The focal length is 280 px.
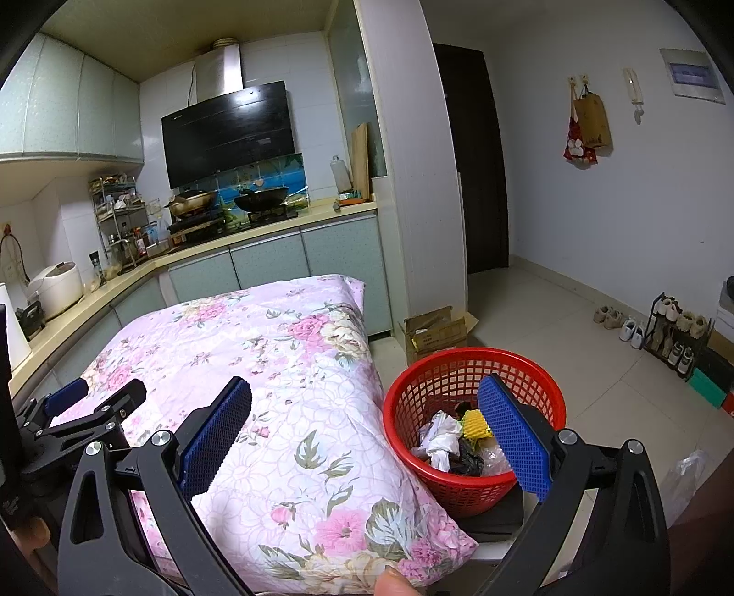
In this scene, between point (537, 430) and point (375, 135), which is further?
point (375, 135)

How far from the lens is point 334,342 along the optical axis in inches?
16.06

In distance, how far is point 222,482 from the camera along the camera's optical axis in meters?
0.201

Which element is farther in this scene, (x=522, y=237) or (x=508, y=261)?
(x=508, y=261)

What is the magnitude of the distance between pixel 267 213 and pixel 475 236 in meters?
1.657

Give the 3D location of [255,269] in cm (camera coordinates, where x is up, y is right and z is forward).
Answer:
(15.4, -53.1, 130.2)

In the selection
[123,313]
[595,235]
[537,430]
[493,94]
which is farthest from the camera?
[493,94]

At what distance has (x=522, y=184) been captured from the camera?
1924mm

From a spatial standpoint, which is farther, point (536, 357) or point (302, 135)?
point (302, 135)

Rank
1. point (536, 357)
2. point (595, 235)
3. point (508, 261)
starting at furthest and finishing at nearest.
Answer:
point (508, 261)
point (595, 235)
point (536, 357)

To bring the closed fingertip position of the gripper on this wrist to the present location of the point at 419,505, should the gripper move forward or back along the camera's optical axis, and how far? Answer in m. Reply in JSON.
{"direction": "forward", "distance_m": 0.074}

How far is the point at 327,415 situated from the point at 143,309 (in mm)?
1205

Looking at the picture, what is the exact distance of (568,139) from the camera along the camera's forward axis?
49.85 inches

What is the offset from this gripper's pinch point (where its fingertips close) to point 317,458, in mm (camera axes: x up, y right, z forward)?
(-107, -44, 99)

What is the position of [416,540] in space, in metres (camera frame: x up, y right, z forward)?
(-0.181, 0.039, 0.154)

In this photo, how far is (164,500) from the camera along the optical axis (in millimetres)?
41

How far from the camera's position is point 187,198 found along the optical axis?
1.223 meters

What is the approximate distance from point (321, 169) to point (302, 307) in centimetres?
146.9

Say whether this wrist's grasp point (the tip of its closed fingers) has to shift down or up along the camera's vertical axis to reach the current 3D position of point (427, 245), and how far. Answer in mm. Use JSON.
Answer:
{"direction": "up", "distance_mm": 279}

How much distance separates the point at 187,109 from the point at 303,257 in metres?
1.294

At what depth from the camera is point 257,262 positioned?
50.83 inches

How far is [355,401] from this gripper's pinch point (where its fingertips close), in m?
0.177

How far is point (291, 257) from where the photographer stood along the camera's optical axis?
1.327 meters

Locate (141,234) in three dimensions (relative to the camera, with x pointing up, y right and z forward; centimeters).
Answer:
(42.1, -139.7, 131.7)

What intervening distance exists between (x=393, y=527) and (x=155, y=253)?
69.82 inches

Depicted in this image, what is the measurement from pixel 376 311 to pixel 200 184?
141.3 centimetres

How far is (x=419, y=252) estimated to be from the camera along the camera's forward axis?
1191 millimetres
